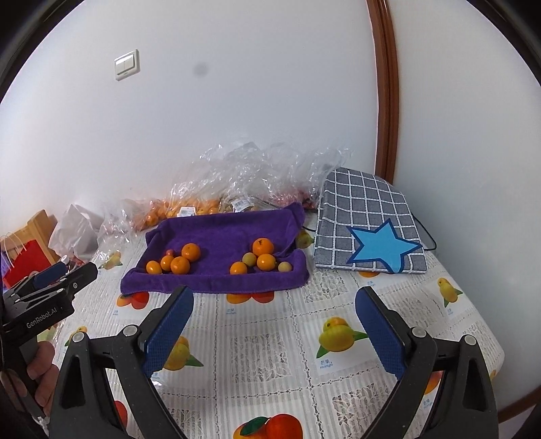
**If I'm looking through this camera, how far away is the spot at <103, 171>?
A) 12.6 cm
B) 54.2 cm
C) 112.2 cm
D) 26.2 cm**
B

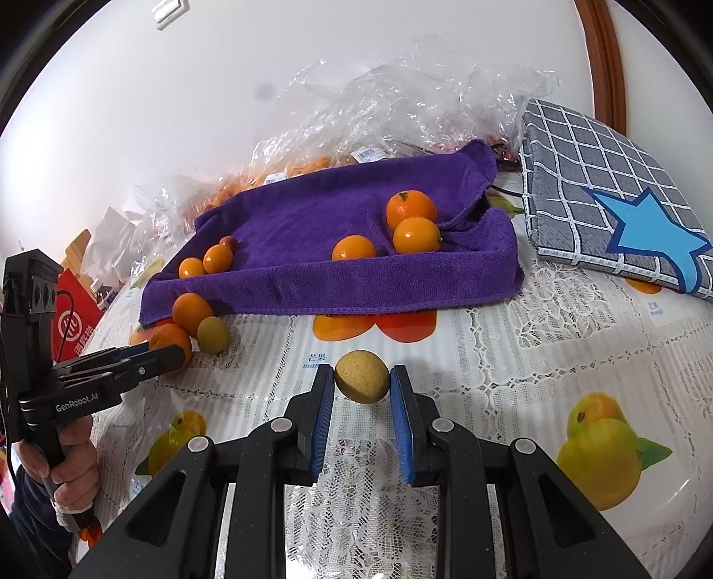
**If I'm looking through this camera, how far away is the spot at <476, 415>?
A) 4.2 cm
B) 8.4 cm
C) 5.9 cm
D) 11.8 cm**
D

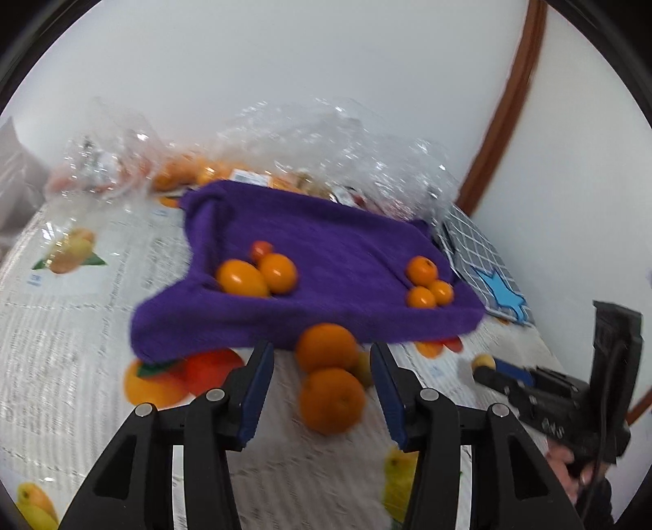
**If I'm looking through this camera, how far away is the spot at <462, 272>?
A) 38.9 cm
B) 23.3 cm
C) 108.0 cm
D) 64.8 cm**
A

